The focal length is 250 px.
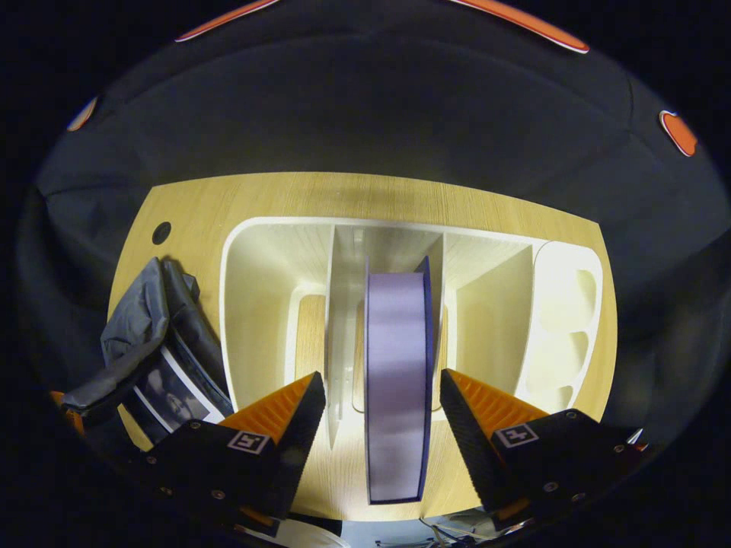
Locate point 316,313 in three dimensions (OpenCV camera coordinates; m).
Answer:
(-0.069, 0.062, 0.332)

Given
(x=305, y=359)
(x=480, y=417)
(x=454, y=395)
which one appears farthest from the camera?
(x=305, y=359)

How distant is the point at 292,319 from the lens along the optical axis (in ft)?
1.08

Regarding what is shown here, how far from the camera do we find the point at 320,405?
13.5 centimetres

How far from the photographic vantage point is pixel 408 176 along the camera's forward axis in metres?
0.39

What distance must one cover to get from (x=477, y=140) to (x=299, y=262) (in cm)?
28.7

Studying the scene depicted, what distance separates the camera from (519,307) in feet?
0.60

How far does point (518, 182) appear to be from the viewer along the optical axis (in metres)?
0.33

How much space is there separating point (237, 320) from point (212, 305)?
20.0 centimetres

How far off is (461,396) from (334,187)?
0.40 m

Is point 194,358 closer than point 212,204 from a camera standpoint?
Yes

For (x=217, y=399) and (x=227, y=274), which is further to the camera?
(x=217, y=399)

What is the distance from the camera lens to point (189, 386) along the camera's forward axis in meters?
0.25

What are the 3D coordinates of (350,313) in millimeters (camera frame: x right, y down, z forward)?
(-20, 62, 330)

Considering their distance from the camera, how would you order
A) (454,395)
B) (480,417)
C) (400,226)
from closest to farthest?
(480,417)
(454,395)
(400,226)

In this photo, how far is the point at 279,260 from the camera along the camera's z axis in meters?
0.25

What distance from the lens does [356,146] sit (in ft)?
1.02

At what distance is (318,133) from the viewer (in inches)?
10.94

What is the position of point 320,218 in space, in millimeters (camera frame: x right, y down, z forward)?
(-32, -45, 171)

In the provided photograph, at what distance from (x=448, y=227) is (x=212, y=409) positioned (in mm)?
388

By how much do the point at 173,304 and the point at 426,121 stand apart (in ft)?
1.53

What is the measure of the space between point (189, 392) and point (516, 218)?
0.65 meters
